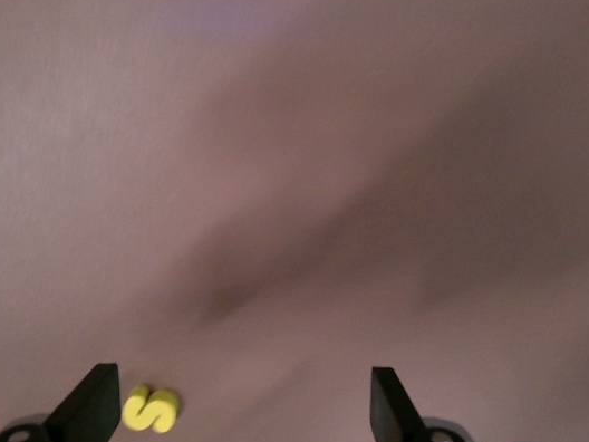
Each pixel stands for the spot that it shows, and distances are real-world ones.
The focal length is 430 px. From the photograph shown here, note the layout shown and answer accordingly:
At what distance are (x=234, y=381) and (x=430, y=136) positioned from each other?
146 millimetres

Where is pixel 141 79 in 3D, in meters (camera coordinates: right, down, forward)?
(-0.061, -0.056, 0.168)

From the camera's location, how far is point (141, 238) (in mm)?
187

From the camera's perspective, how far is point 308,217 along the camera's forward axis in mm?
190

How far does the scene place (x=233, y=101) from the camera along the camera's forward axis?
173 mm

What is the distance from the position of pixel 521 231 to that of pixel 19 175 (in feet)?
0.73

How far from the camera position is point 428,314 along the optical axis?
0.686 feet

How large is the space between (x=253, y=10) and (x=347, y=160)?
7.0 centimetres

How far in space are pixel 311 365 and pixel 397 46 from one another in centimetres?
14.9

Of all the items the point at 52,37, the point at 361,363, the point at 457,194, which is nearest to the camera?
the point at 52,37

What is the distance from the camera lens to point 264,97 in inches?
6.84

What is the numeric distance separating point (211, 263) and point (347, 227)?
0.206 ft

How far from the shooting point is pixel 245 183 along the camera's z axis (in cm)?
18.3

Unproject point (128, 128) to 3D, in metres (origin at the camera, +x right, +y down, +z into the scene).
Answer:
(-0.068, -0.038, 0.173)

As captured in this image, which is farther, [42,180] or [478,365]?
[478,365]

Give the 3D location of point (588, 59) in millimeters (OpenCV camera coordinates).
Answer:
(120, -66, 180)

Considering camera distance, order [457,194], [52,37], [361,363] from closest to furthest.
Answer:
[52,37] → [457,194] → [361,363]

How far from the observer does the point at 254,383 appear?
0.699 ft

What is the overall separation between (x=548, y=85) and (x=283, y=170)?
11.5cm

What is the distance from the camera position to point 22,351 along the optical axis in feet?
0.65

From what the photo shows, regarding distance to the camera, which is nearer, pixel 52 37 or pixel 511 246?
pixel 52 37

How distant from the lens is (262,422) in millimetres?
220

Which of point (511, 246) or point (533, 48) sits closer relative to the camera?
point (533, 48)
